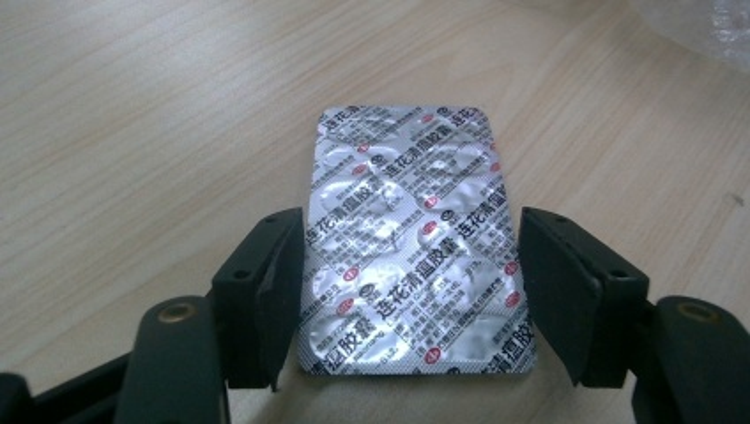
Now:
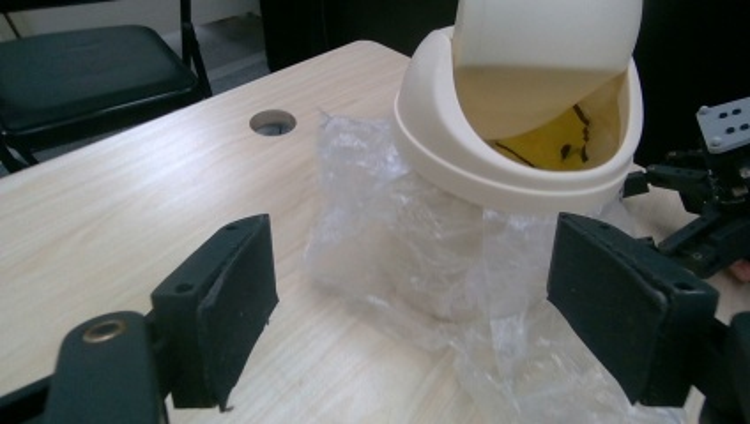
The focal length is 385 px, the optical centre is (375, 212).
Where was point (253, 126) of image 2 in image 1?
out of view
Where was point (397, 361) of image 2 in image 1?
[517, 20]
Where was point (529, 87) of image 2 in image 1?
out of view
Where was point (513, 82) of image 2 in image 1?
out of view
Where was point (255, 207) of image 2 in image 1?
out of view
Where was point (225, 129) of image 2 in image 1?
out of view
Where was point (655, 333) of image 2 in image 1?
on the gripper
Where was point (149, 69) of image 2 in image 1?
out of view
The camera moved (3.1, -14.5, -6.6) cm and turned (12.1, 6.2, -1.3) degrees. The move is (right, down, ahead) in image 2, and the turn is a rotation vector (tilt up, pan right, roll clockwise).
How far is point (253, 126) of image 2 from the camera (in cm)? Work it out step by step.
In image 1: out of view, so can't triangulate
Estimated depth ≈ 42.4 cm
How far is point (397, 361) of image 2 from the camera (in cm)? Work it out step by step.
In image 1: (517, 20)
Lens distortion: small
With the camera's turn undone = (517, 20) rotated by (-12.1, -6.2, 1.3) degrees = (466, 120)
Disparity in y = 120 - 361 = -241 px
Pixels from centre = 120 - 212 = -92 px
Depth = (focal length * move down - pixels from centre * move ahead) / disparity = (385 * (-14.5) - (-92) * (-6.6)) / (-241) = (-5582.5 - 607.2) / (-241) = -6189.7 / (-241) = 25.7 cm
